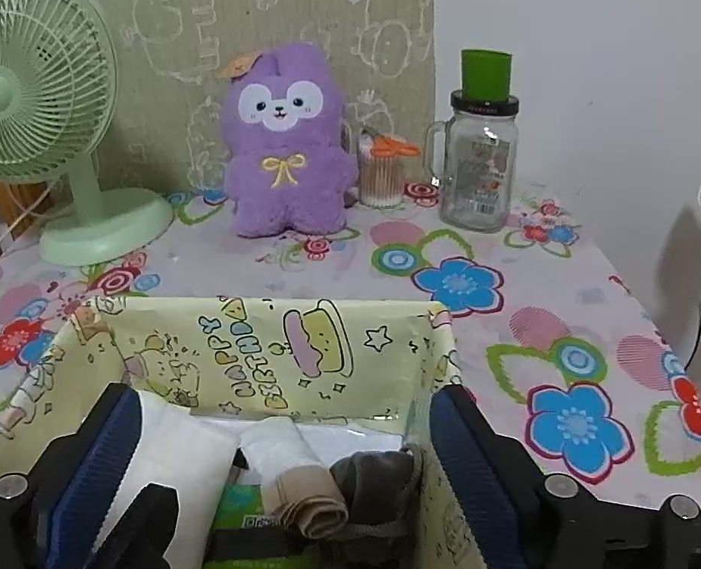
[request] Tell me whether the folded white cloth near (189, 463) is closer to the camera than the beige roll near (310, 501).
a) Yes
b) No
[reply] b
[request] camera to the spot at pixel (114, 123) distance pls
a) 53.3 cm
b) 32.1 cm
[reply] a
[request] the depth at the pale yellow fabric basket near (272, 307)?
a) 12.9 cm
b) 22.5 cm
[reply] b
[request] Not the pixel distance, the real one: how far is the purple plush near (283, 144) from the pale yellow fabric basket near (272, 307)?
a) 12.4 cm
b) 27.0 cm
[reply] b
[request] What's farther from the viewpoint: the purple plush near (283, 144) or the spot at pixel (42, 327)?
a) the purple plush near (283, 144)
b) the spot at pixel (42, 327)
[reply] a
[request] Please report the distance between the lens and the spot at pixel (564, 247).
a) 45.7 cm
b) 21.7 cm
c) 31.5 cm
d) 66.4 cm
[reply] a
